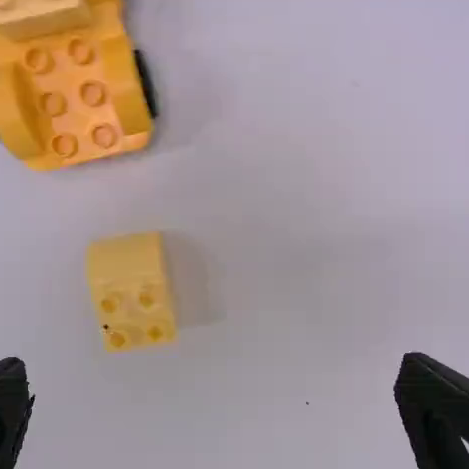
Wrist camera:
Question: How much does the small yellow block measure along its longest side?
A) 1.9 inches B) 3.2 inches
Answer: A

Question: How wide is the small yellow block, so I know how far to open the claw?
A) 0.8 inches B) 1.3 inches
Answer: B

